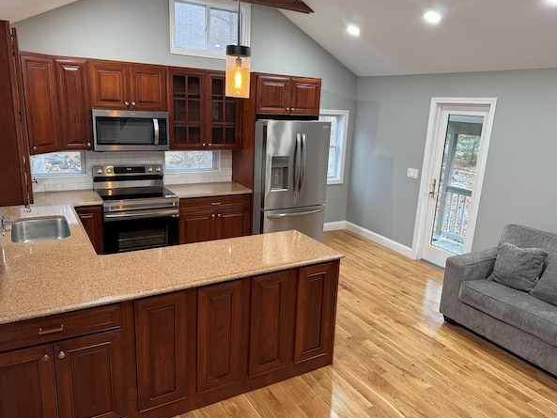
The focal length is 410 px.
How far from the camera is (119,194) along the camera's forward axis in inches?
178

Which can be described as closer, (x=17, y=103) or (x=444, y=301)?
(x=17, y=103)

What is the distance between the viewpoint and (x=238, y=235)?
4.99m

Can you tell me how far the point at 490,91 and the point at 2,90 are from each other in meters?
4.35

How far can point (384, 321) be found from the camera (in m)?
3.81

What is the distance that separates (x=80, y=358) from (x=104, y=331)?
0.58ft

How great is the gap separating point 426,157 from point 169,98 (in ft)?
10.4

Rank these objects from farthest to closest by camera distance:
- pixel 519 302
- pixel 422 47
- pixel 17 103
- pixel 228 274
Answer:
1. pixel 422 47
2. pixel 519 302
3. pixel 228 274
4. pixel 17 103

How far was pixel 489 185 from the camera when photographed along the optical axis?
14.4 feet

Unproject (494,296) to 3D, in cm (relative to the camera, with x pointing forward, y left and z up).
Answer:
(337, -180, -73)

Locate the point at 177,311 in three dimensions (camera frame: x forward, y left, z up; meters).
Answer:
(2.35, 0.58, -0.59)

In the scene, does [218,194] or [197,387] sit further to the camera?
[218,194]

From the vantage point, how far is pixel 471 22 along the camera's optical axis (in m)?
3.66

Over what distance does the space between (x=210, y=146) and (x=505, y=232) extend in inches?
129

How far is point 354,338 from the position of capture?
351cm

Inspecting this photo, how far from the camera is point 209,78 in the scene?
15.2 feet

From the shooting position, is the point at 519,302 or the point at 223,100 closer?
the point at 519,302

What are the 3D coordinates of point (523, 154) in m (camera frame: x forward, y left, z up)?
(4.06, -2.47, 0.55)

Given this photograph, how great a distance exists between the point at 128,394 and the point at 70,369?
375 millimetres

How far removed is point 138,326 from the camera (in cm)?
226

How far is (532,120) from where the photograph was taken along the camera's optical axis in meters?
3.96

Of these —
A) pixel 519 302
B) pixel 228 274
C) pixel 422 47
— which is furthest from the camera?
pixel 422 47

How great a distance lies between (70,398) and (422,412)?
2117 mm
